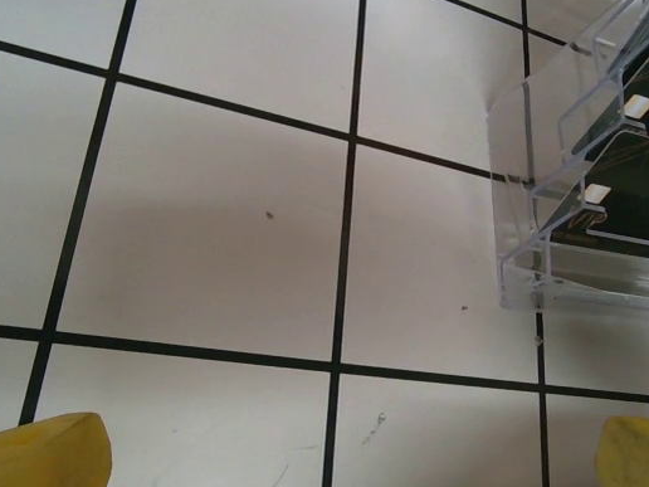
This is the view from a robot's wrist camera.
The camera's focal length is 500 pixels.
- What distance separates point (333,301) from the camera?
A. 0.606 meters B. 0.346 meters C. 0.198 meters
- C
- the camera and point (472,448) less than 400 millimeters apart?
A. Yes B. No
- A
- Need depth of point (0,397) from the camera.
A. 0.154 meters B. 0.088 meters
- A
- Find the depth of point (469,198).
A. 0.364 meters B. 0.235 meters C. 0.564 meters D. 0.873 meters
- B
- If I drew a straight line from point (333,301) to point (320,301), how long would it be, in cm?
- 0.6 centimeters
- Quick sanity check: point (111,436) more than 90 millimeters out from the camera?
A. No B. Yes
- B
